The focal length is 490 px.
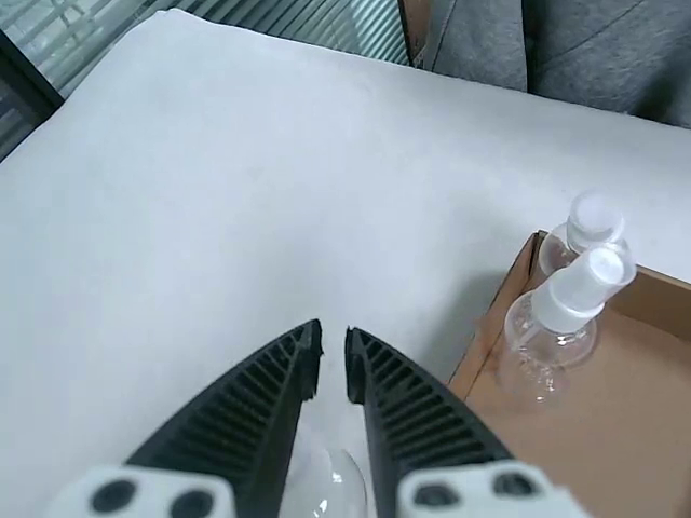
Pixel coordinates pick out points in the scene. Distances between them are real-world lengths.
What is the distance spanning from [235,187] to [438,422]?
1.185 ft

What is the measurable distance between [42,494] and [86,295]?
0.488 feet

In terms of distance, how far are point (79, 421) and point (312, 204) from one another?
232mm

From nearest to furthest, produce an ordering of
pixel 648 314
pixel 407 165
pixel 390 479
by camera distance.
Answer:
pixel 390 479
pixel 648 314
pixel 407 165

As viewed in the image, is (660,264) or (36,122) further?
(36,122)

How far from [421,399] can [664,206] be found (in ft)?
1.04

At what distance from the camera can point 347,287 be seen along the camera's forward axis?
353mm

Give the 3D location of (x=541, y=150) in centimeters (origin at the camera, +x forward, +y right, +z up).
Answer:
(38.1, 14.5, 8.5)

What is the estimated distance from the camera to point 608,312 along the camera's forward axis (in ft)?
1.00

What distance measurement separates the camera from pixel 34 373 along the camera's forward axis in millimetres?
373

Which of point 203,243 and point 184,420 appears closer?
point 184,420

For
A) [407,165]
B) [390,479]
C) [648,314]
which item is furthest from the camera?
[407,165]

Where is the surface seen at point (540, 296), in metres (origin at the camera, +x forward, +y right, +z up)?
(0.206, 0.078, -0.016)

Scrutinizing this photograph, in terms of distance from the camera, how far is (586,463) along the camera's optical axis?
0.882ft

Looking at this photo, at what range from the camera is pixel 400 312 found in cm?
33.6

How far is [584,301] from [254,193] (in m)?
0.30

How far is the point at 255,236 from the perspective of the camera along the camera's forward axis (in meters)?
0.39

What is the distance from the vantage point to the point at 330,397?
1.041 ft

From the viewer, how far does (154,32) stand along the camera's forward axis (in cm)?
56.2

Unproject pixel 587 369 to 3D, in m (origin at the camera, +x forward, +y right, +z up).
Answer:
(0.291, 0.138, -0.066)

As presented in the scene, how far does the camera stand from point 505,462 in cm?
8.3

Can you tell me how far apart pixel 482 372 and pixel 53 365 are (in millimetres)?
317

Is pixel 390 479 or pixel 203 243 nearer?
pixel 390 479
